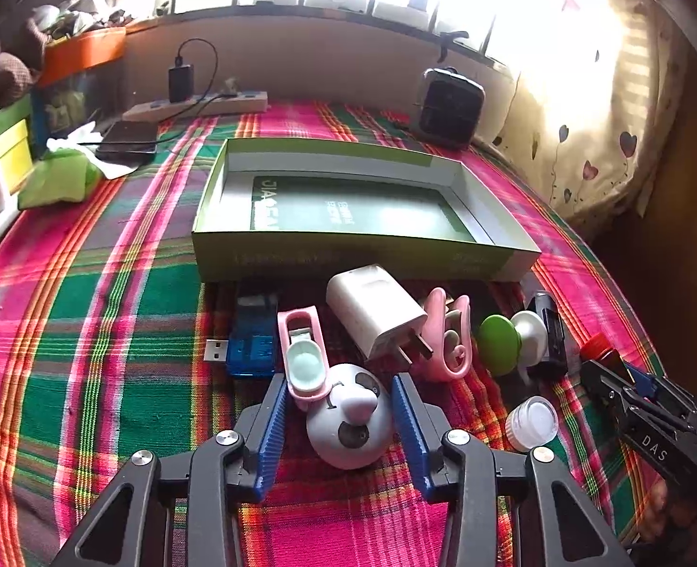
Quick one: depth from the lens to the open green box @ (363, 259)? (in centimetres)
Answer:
16.5 centimetres
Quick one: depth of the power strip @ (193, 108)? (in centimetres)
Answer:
36.4 centimetres
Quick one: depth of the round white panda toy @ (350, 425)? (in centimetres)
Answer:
10.1 centimetres
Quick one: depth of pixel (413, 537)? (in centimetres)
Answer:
8.5 centimetres
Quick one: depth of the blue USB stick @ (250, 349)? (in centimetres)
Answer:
12.1 centimetres
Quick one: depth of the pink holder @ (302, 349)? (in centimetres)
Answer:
11.6 centimetres
